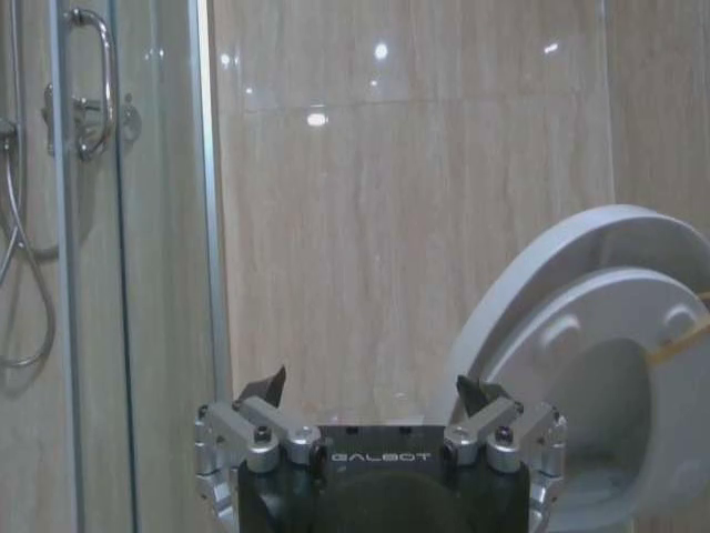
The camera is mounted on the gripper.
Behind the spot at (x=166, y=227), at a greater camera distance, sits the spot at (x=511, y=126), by 31.5 cm.
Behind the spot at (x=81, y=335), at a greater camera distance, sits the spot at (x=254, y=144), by 49.7 cm.
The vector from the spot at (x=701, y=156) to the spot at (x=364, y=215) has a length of 73.1 cm.
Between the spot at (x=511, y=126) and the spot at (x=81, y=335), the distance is 98.5 cm.
